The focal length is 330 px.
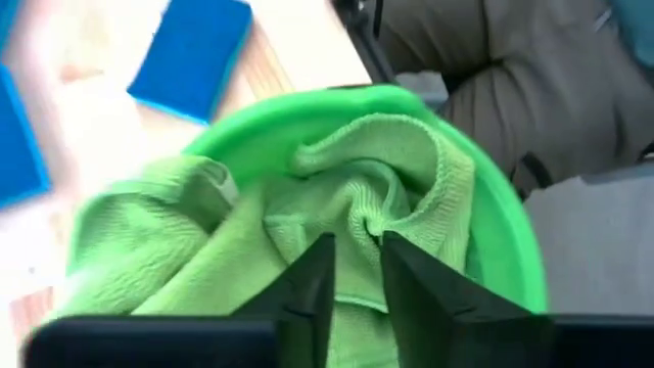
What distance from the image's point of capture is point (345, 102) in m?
0.140

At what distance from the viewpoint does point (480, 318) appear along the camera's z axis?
5.6 centimetres

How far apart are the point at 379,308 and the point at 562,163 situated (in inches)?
22.11

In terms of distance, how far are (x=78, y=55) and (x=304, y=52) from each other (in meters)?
0.180

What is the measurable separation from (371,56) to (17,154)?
0.281 metres

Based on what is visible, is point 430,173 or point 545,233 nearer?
point 430,173

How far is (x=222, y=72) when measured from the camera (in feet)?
0.846

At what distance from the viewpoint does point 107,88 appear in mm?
259

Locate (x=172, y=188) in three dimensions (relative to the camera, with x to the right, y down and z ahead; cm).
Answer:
(-5.9, 0.0, 12.2)

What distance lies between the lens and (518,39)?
19.83 inches

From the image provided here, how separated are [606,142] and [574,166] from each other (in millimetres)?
57

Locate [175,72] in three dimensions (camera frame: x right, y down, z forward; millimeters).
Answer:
(-119, -89, 253)

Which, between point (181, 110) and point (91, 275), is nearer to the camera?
point (91, 275)

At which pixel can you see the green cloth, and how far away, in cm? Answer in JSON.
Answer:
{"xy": [337, 221], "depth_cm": 15.6}

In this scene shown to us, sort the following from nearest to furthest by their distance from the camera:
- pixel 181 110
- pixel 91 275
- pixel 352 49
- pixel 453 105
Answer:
1. pixel 91 275
2. pixel 181 110
3. pixel 352 49
4. pixel 453 105

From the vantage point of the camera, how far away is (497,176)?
0.141 meters

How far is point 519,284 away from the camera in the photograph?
0.140 m

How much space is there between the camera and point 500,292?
0.147 metres
